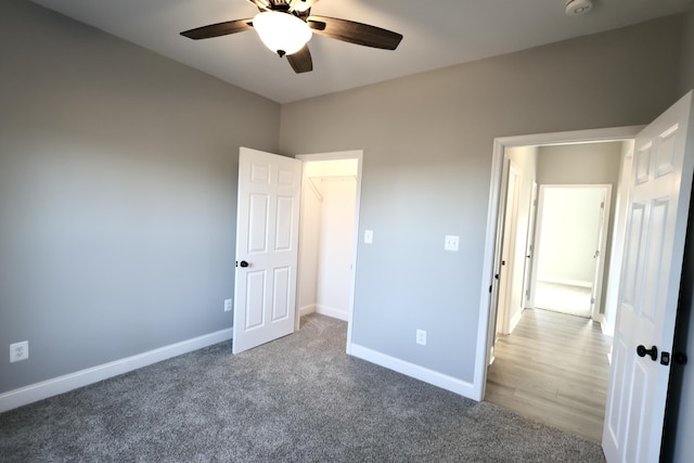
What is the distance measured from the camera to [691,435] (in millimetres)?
1290

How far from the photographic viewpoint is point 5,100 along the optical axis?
1.98 metres

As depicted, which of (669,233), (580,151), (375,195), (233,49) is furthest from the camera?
(580,151)

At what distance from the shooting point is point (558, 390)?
8.93 ft

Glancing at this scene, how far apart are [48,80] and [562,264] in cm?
901

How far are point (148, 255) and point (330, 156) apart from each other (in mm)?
1896

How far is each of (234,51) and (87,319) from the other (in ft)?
7.64

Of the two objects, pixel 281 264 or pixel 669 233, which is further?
pixel 281 264

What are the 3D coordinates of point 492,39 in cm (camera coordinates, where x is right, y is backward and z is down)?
(98, -215, -128)

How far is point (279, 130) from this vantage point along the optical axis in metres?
3.74

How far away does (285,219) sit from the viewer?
3451mm

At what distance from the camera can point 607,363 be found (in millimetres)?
3271

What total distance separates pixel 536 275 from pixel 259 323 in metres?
4.48

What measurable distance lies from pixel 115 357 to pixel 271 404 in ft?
4.52

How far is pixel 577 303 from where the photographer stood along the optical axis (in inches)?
226

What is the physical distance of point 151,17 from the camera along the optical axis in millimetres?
2131

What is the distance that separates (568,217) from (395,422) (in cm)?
729

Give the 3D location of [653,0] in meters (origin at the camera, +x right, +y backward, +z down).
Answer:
(1.61, -1.69, -1.21)

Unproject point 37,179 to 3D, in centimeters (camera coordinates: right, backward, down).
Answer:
(-204, -212, -34)

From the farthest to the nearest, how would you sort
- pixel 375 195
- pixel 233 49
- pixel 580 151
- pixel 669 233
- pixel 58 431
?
1. pixel 580 151
2. pixel 375 195
3. pixel 233 49
4. pixel 58 431
5. pixel 669 233

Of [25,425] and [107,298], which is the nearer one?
[25,425]

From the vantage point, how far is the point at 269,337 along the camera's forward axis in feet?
11.1

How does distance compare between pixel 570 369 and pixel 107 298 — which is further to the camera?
pixel 570 369
